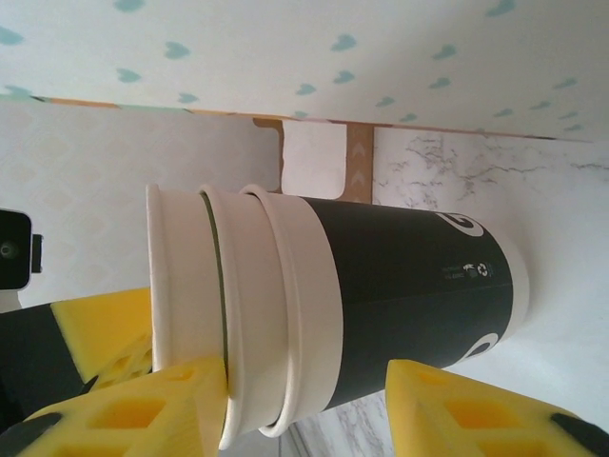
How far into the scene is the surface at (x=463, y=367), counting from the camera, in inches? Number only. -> 8.0
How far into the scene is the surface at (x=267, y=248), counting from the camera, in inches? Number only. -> 4.0
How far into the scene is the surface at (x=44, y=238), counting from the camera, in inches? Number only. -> 19.0
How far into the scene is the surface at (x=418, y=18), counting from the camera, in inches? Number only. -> 1.9
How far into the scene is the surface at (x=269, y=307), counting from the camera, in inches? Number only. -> 3.8
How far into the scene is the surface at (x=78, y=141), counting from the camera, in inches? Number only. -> 18.9
